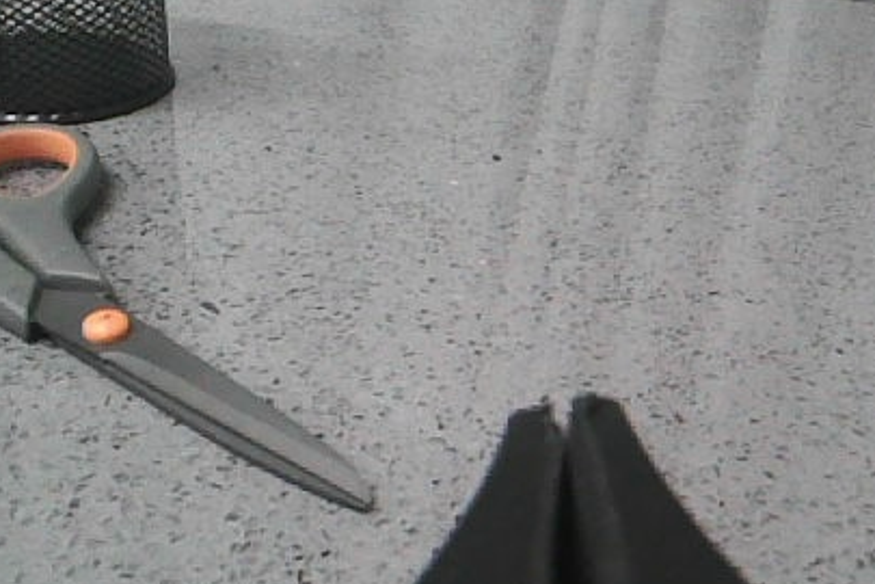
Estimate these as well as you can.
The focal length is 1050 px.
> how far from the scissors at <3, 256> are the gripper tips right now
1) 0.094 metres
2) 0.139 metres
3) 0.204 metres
3)
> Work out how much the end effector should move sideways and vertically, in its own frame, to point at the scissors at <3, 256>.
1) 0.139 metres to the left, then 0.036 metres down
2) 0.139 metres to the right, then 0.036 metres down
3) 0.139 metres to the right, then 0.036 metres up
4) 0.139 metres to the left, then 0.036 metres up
1)
